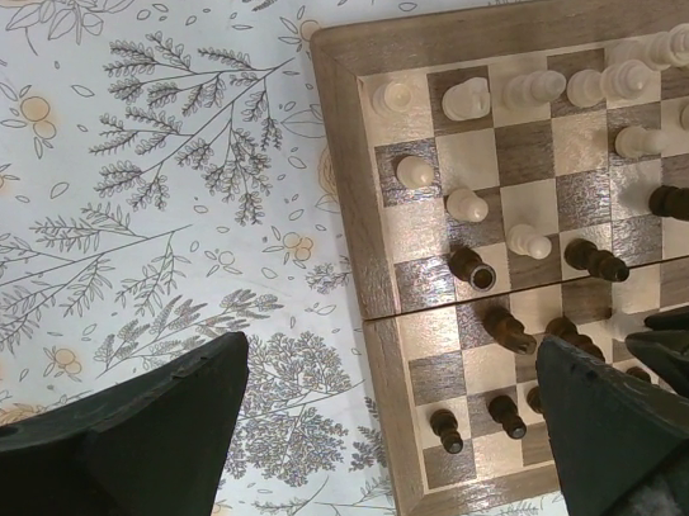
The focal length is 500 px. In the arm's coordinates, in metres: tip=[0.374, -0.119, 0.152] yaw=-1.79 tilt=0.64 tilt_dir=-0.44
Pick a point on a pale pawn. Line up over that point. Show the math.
Pale pawn: at (465, 206)
Where the gripper would land: (356, 266)
Gap right in the image ≈ 0.051 m
Gap up in the image ≈ 0.033 m
Image right, in the arm's axes = (cos(yaw), sin(yaw)) = (cos(-1.79), sin(-1.79)) = (-0.217, -0.976)
Image up, in the arm's axes = (-sin(yaw), cos(yaw)) = (0.976, -0.217)
Move = gap right · image right + gap up · image up = 0.051 · (-0.217, -0.976) + 0.033 · (0.976, -0.217) = (0.021, -0.057) m
New position = tip + move = (0.374, -0.119) + (0.021, -0.057) = (0.395, -0.176) m
Length of the move = √(0.021² + (-0.057)²) = 0.061 m
Lined up before moving (within 0.02 m)? 0.061 ≥ 0.02, so no
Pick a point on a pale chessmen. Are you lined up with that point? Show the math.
Pale chessmen: at (467, 102)
Where the gripper would land: (356, 266)
Gap right in the image ≈ 0.048 m
Gap up in the image ≈ 0.079 m
Image right, in the arm's axes = (cos(yaw), sin(yaw)) = (cos(-1.79), sin(-1.79)) = (-0.217, -0.976)
Image up, in the arm's axes = (-sin(yaw), cos(yaw)) = (0.976, -0.217)
Move = gap right · image right + gap up · image up = 0.048 · (-0.217, -0.976) + 0.079 · (0.976, -0.217) = (0.067, -0.064) m
New position = tip + move = (0.374, -0.119) + (0.067, -0.064) = (0.441, -0.183) m
Length of the move = √(0.067² + (-0.064)²) = 0.093 m
Lined up (within 0.02 m)? 0.093 ≥ 0.02, so no
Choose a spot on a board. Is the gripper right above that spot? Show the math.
Board: at (543, 165)
Where the gripper would land: (356, 266)
Gap right in the image ≈ 0.098 m
Gap up in the image ≈ 0.053 m
Image right, in the arm's axes = (cos(yaw), sin(yaw)) = (cos(-1.79), sin(-1.79)) = (-0.217, -0.976)
Image up, in the arm's axes = (-sin(yaw), cos(yaw)) = (0.976, -0.217)
Move = gap right · image right + gap up · image up = 0.098 · (-0.217, -0.976) + 0.053 · (0.976, -0.217) = (0.030, -0.107) m
New position = tip + move = (0.374, -0.119) + (0.030, -0.107) = (0.404, -0.226) m
Length of the move = √(0.030² + (-0.107)²) = 0.111 m
Lined up (within 0.02 m)? 0.111 ≥ 0.02, so no
